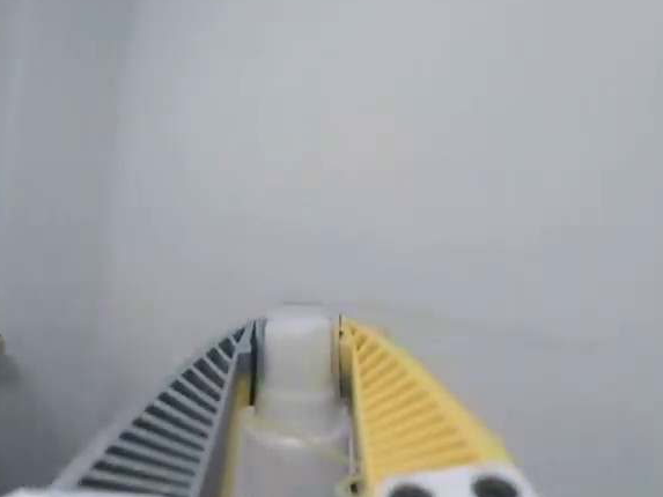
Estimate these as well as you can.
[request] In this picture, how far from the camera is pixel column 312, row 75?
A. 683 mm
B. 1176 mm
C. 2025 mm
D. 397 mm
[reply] A. 683 mm
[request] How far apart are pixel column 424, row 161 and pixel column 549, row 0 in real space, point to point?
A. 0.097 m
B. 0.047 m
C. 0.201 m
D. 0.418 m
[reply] C. 0.201 m
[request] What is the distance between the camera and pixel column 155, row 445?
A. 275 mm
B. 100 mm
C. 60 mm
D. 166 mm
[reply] B. 100 mm
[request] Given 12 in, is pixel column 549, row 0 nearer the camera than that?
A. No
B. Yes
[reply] A. No
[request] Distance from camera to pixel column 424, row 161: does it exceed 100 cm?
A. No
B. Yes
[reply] A. No
